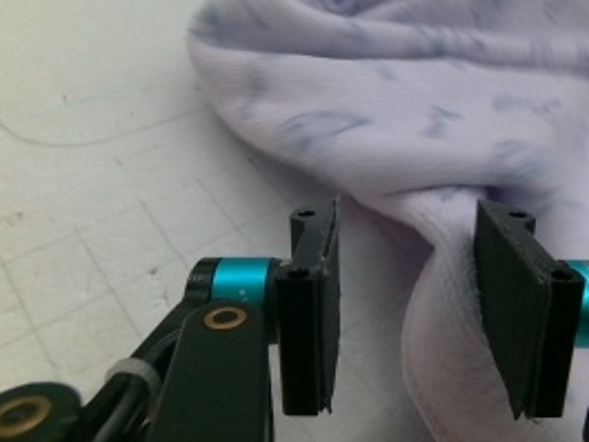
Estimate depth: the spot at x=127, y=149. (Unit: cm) 17.5
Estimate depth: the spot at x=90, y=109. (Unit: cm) 18.6
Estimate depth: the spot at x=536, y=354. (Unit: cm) 7.0
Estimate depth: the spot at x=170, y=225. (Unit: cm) 15.6
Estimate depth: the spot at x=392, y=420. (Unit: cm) 12.0
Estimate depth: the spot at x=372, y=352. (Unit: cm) 13.3
